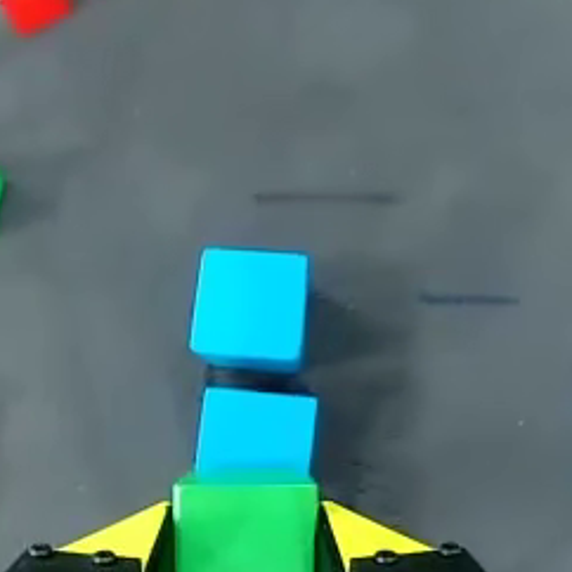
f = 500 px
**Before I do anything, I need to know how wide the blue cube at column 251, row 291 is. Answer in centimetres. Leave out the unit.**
3.0

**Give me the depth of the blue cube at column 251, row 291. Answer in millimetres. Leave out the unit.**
137

